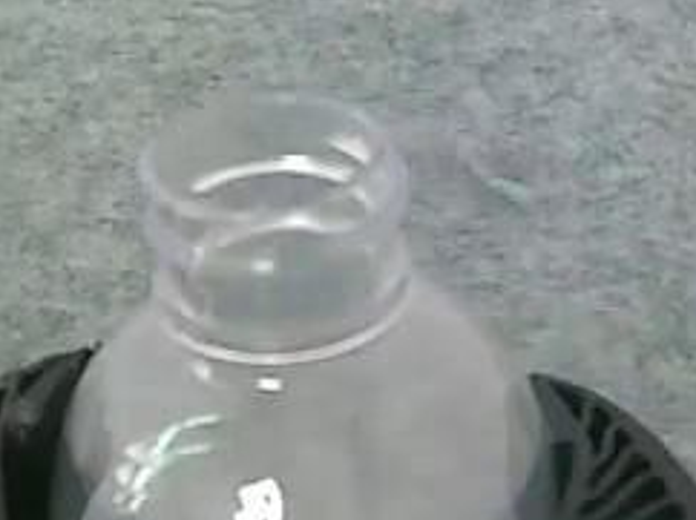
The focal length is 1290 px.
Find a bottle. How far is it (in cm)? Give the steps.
Location: (306, 498)
Edge pixels: (61, 458), (542, 458)
Span in pixels = 542 - 61 = 481 px
Real span: about 4.2 cm
Depth = focal length * real span / span in pixels = 1290 * 4.2 / 481 = 11.3 cm
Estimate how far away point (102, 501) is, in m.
0.111
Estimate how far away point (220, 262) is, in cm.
10.6
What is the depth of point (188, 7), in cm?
35.2
